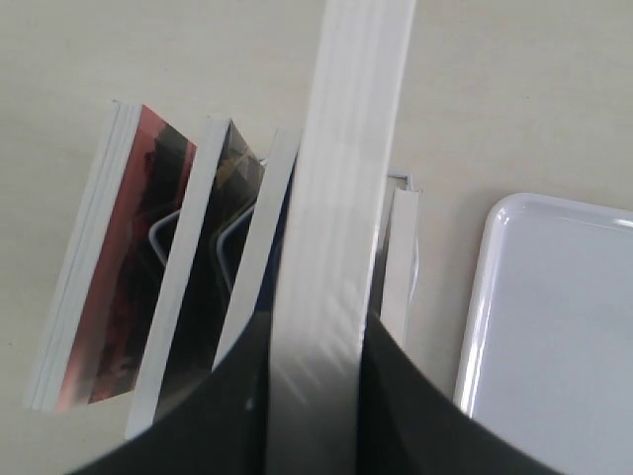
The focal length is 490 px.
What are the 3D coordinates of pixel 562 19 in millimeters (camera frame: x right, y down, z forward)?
(218, -175, 433)

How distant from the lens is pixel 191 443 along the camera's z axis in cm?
6.5

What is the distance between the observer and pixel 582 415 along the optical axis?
370mm

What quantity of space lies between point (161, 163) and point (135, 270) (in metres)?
0.06

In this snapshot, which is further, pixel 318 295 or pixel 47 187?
pixel 47 187

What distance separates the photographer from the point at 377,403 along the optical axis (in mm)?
79

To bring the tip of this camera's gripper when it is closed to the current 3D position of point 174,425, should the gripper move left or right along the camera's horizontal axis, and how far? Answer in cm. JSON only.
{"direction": "left", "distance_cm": 1.9}

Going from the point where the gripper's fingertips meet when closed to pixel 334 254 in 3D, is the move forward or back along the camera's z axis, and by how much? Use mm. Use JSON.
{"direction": "back", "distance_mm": 33}

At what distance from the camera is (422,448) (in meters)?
0.06

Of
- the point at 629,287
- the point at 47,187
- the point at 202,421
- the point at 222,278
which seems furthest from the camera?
the point at 47,187

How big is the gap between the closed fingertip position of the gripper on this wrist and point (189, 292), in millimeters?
137

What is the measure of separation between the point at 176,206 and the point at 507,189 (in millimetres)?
272

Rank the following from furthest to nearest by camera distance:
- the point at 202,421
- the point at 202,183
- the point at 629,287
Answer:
the point at 629,287
the point at 202,183
the point at 202,421

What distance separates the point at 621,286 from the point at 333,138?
382 millimetres

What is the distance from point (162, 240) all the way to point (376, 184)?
21.5 centimetres

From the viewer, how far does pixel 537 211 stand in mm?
399

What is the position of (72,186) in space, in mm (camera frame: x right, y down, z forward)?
(-231, -30, 470)

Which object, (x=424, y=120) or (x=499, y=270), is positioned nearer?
(x=499, y=270)

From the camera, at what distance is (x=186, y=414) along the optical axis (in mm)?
70

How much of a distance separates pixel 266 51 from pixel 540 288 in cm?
32.2

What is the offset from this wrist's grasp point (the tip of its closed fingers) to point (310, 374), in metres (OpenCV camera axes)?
(0.000, -0.004, -0.034)

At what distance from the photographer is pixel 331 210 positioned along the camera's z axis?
0.09 metres

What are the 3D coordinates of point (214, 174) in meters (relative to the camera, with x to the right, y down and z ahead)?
(-0.051, -0.022, 0.247)

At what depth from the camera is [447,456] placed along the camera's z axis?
63mm

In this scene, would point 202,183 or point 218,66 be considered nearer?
point 202,183

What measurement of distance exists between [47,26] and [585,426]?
2.009 ft

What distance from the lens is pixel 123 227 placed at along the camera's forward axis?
0.810 ft
